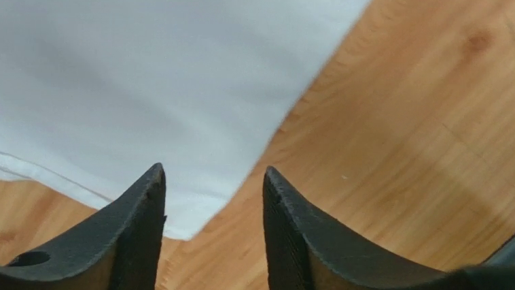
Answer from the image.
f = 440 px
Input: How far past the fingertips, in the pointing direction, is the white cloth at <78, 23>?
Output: 8.2 centimeters
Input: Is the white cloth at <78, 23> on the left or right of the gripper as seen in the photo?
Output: left
